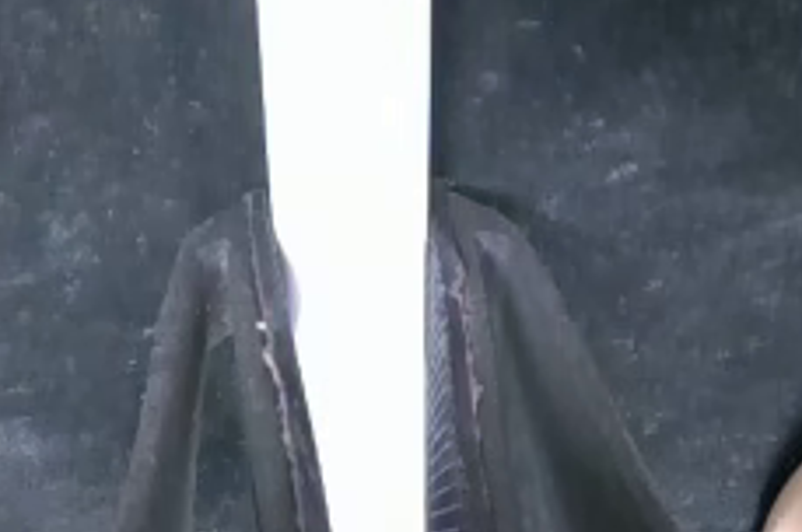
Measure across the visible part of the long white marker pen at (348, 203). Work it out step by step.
Real size ≈ 1.5 cm
Opposite edges: (271, 203), (425, 203)
Size in the image = 425 - 271 = 154 px
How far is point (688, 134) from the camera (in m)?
0.121
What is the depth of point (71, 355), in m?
0.131
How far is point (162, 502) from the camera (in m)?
0.088
